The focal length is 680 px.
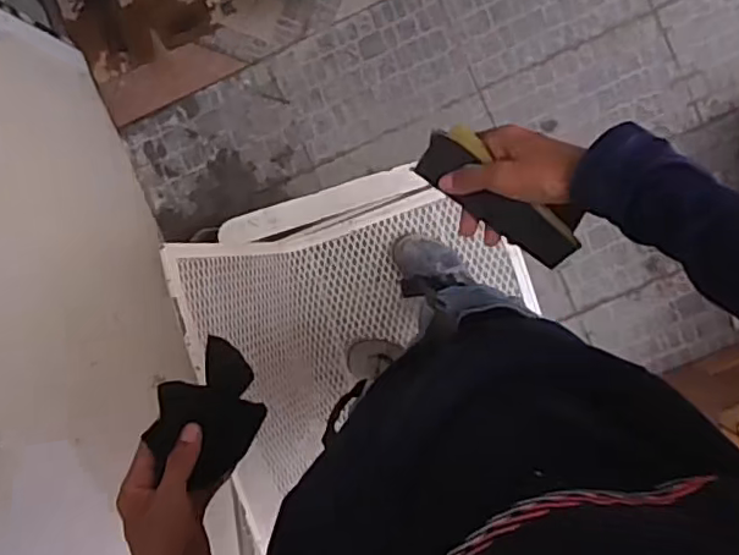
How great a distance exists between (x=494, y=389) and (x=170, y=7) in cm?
148.5

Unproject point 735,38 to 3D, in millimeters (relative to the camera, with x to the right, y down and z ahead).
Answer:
(842, -551, 1619)

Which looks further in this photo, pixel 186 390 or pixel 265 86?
pixel 265 86

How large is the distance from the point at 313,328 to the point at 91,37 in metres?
0.956

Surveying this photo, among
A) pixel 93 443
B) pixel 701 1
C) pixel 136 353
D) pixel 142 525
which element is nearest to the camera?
pixel 142 525

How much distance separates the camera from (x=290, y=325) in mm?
1273

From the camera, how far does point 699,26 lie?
162.0 centimetres

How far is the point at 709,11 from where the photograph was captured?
1.612 m

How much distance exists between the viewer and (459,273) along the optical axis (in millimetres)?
1351

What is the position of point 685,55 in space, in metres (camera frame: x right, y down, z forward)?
(0.733, -0.516, 1.627)

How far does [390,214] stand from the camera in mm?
1329

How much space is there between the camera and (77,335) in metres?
1.083

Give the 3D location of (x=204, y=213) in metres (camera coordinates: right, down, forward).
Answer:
(-0.411, -0.159, 1.674)

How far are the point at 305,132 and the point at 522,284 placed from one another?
2.125 feet

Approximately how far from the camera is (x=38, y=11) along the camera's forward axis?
1618mm

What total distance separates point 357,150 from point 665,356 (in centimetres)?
88.3

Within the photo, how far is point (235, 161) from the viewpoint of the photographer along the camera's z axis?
167.1 cm

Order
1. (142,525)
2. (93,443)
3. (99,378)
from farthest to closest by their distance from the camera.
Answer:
(99,378)
(93,443)
(142,525)

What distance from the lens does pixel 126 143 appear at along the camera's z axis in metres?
1.634

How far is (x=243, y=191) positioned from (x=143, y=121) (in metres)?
0.298

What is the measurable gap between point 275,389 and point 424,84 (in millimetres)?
836

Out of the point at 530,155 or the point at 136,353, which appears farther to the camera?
the point at 136,353

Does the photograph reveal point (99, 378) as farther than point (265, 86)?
No
